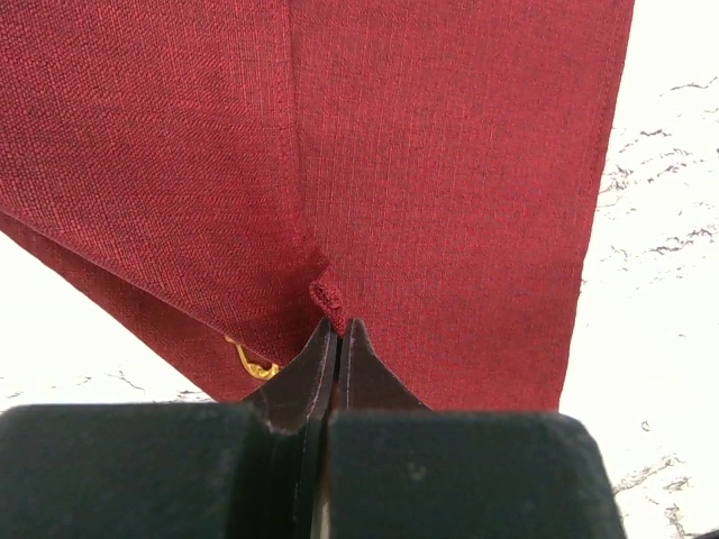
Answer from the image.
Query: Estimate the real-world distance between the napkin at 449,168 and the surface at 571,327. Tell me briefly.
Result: 126 millimetres or so.
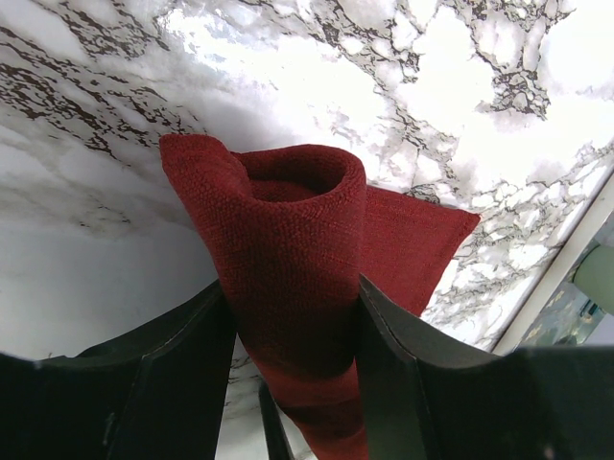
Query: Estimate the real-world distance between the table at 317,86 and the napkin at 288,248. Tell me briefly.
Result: 64 millimetres or so.
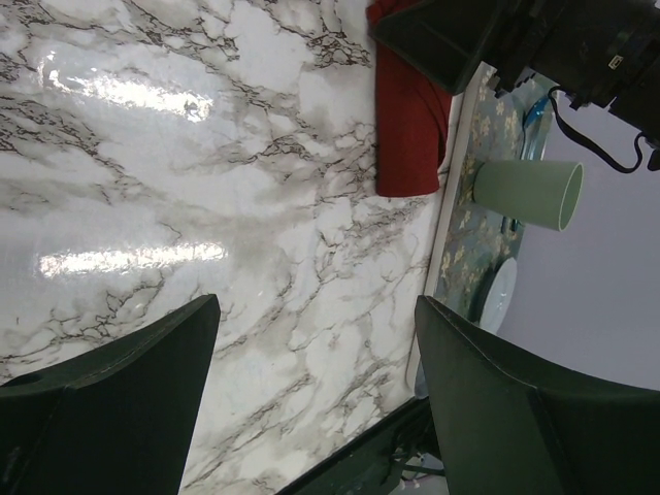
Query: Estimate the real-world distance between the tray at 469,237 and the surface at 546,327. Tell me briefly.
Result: 366 millimetres or so.
